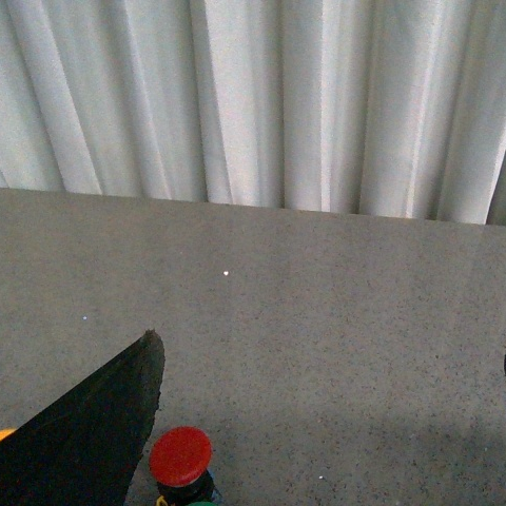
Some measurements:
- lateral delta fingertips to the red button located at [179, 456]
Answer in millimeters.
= 79 to the left
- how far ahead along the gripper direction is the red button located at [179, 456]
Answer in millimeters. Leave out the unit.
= 86
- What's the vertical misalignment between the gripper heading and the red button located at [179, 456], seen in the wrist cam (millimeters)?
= 166 down
